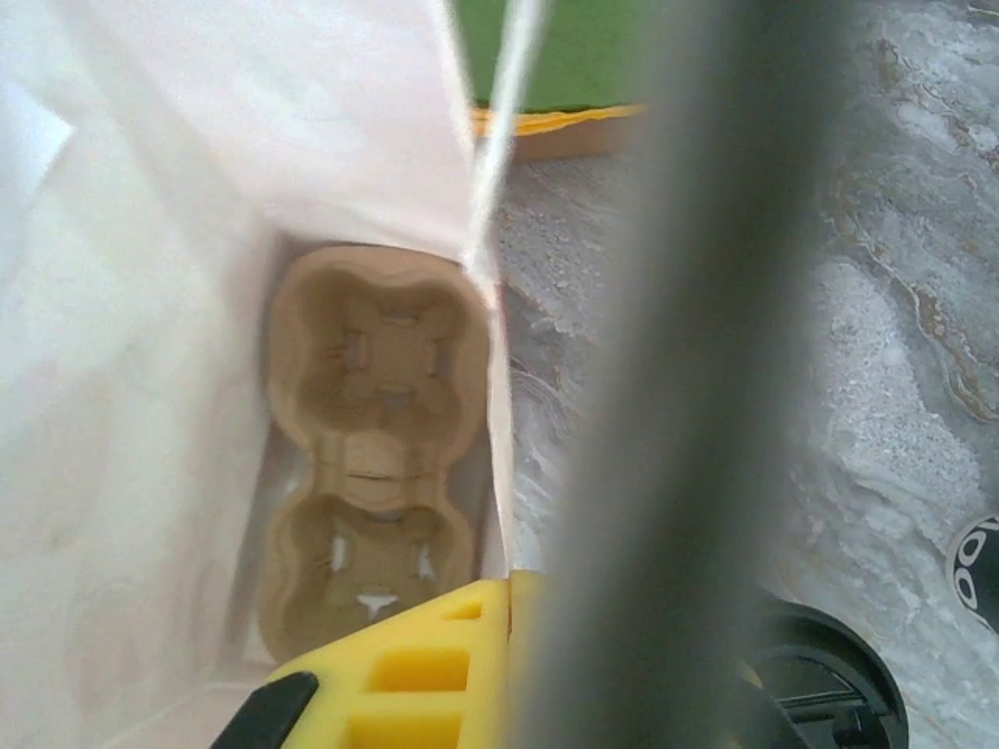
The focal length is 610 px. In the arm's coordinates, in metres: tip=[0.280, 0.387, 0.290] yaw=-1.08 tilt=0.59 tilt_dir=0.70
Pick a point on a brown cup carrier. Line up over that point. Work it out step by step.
Brown cup carrier: at (373, 453)
Going straight down, the gripper lands at: (569, 493)
Offset right in the picture ≈ -0.080 m
Offset up in the picture ≈ 0.025 m
Picture right, in the arm's axes = (cos(yaw), sin(yaw)) = (cos(-1.08), sin(-1.08)) = (0.471, -0.882)
Picture up, in the arm's axes = (-sin(yaw), cos(yaw)) = (0.882, 0.471)
Move = offset right × picture right + offset up × picture up = -0.080 × (0.471, -0.882) + 0.025 × (0.882, 0.471) = (-0.016, 0.082) m
Goal = tip + move = (0.280, 0.387) + (-0.016, 0.082) = (0.264, 0.469) m
Length of the move = √((-0.016)² + 0.082²) = 0.084 m
Lined up before moving (within 0.02 m)? 0.084 ≥ 0.02, so no
